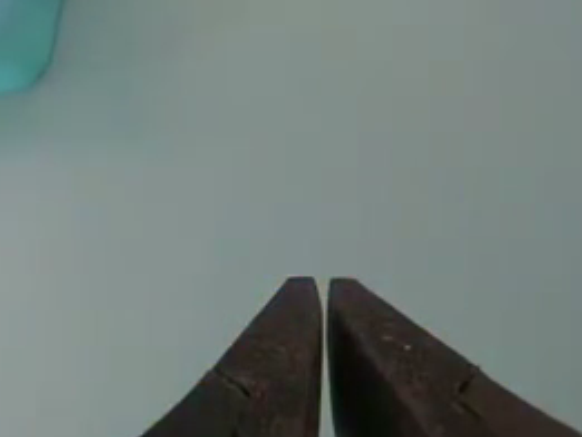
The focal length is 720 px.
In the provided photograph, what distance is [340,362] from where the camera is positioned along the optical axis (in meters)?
0.090

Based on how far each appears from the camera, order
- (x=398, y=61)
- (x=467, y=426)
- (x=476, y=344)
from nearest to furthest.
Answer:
(x=467, y=426), (x=476, y=344), (x=398, y=61)

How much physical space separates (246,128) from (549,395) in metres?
0.143

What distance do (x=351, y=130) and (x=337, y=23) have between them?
4.8cm

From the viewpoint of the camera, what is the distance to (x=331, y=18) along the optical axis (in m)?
0.290

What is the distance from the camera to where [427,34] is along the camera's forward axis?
0.277m

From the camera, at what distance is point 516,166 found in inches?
9.96

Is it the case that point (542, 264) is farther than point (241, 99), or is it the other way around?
point (241, 99)

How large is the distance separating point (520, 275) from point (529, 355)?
0.026 metres

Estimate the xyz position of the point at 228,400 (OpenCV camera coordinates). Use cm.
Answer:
(-0.6, 1.7, 6.9)

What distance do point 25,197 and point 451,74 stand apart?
0.180m

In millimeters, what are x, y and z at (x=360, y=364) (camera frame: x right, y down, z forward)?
(8, 16, 81)

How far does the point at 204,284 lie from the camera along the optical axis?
26.8 centimetres

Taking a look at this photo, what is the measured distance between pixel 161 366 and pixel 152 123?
0.099 meters

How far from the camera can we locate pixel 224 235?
0.892 feet

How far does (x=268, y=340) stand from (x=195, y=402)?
0.016 metres

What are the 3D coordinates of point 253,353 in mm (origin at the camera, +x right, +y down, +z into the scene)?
(-4, 15, 80)

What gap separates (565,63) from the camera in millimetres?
260

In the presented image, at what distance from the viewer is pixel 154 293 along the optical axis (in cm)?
27.1

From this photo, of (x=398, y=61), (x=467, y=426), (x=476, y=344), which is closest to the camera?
(x=467, y=426)

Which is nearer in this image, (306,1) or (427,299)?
(427,299)

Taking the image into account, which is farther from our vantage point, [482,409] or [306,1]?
[306,1]

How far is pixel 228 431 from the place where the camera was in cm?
6.3
